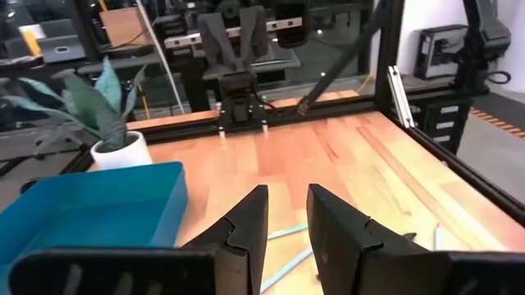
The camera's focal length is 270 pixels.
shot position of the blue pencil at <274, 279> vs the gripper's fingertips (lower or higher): lower
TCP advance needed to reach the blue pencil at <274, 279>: 15.0 centimeters
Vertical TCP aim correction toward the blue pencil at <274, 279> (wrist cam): down
